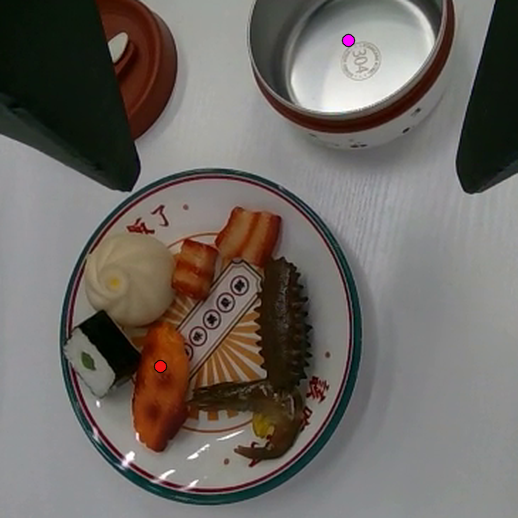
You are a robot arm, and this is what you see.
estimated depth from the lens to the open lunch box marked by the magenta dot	34.4 cm
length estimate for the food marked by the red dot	8.0 cm
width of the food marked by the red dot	3.3 cm
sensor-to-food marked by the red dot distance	33.4 cm
